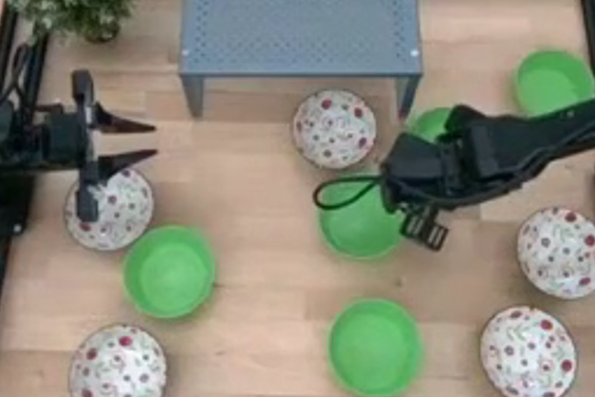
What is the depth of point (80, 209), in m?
0.863
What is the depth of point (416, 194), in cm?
82.0
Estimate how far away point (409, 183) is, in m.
0.814
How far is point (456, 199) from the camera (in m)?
0.797
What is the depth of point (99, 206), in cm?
92.1
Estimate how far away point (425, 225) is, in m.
0.925
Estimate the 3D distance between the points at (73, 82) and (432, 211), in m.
0.472
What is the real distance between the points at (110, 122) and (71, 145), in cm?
8.3
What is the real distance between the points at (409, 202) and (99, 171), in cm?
36.4
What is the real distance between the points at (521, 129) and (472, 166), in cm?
6.4
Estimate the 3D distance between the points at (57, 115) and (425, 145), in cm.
43.6
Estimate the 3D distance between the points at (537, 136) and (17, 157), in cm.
58.7
